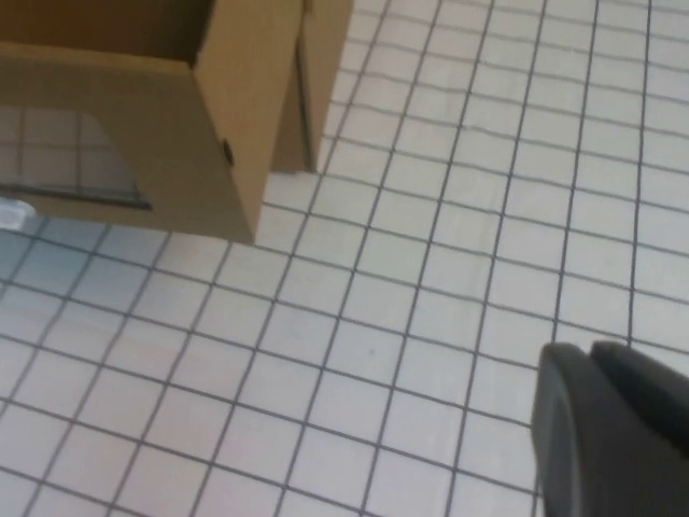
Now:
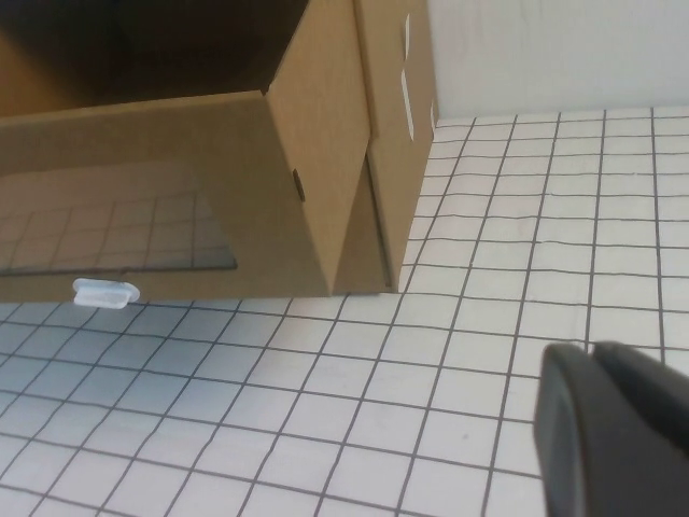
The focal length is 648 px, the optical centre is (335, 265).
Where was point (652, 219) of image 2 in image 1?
[579, 113]
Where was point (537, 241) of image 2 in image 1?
[463, 126]
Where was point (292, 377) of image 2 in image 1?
[203, 266]
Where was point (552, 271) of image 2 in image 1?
[473, 168]
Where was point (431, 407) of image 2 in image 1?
[341, 316]
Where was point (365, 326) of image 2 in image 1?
[281, 213]
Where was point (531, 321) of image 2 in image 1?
[445, 226]
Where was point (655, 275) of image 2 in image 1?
[569, 185]
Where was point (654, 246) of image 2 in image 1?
[574, 148]
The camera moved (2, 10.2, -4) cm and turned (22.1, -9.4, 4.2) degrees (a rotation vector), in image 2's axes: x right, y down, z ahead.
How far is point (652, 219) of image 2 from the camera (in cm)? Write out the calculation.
Same point in image 1: (579, 113)
Lens distortion: small
Without the rotation = (579, 113) rotated by (-22.1, 9.4, -4.2) degrees = (700, 342)
Parallax in y = 342 − 219 = 123 px
Pixels from centre = 342 − 265 = 77 px
Depth = (focal length × move down − pixels from centre × move ahead) ÷ parallax = (648 × 10.2 − 77 × (-4)) ÷ 123 = (6609.6 − (-308)) ÷ 123 = 6917.6 ÷ 123 = 56.2 cm
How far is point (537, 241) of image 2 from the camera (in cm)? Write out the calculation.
Same point in image 1: (463, 126)
Lens distortion: small
Without the rotation = (463, 126) rotated by (-22.1, 9.4, -4.2) degrees = (576, 365)
Parallax in y = 365 − 241 = 124 px
Pixels from centre = 365 − 265 = 100 px
Depth = (focal length × move down − pixels from centre × move ahead) ÷ parallax = (648 × 10.2 − 100 × (-4)) ÷ 124 = (6609.6 − (-400)) ÷ 124 = 7009.6 ÷ 124 = 56.5 cm
